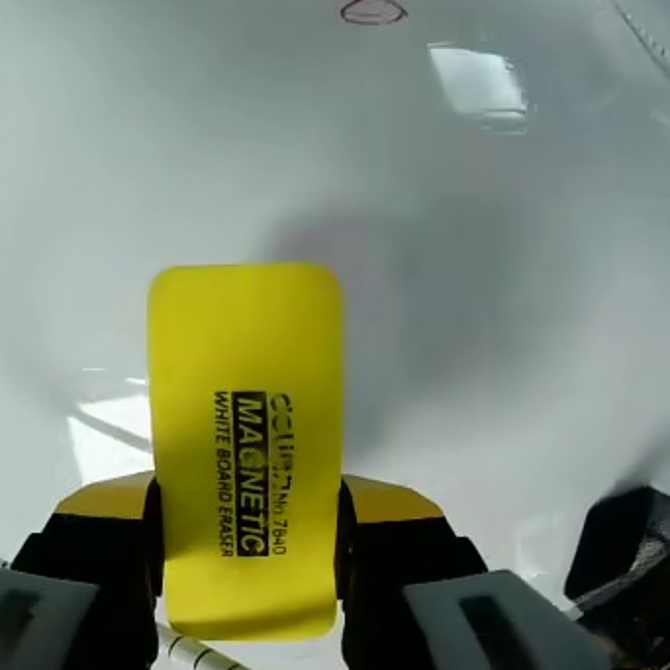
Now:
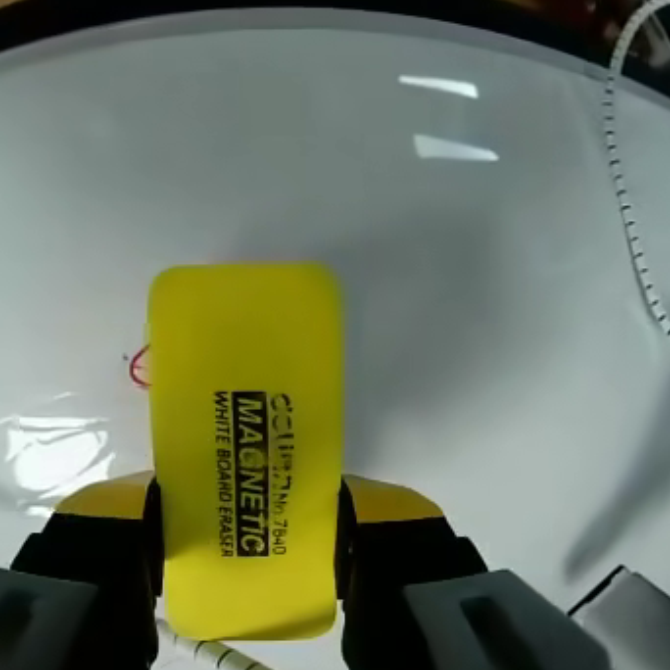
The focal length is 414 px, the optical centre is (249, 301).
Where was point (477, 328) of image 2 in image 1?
[539, 27]
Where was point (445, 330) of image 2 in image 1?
[521, 23]
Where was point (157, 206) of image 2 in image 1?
out of view
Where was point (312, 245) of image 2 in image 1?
out of view
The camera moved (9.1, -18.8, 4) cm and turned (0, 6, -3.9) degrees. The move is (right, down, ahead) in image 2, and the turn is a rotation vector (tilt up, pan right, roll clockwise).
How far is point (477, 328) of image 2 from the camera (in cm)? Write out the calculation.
Same point in image 1: (539, 27)
Lens distortion: too large to triangulate
Estimated depth: about 16.6 cm
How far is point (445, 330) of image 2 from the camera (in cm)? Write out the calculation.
Same point in image 1: (521, 23)
Lens distortion: too large to triangulate
Estimated depth: about 16.5 cm
